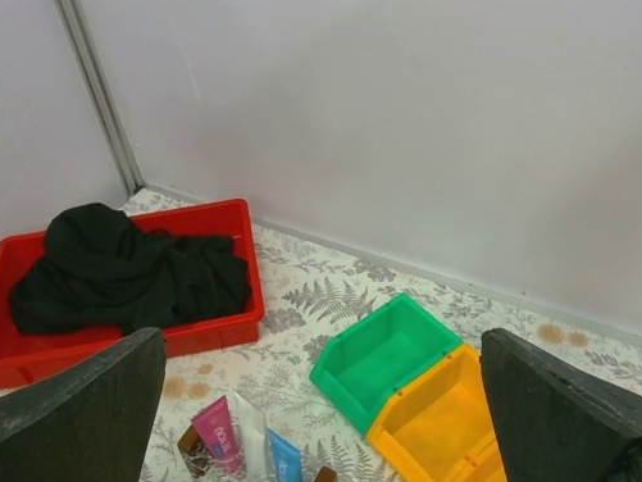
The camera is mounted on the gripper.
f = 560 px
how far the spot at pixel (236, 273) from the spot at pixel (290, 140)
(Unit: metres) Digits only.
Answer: 0.237
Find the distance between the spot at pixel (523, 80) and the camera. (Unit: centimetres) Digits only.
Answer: 68.8
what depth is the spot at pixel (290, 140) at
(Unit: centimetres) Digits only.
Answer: 92.9
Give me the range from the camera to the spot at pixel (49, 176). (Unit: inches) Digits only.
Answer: 40.5
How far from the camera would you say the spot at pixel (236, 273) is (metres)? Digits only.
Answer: 0.905
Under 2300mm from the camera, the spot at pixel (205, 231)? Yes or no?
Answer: Yes
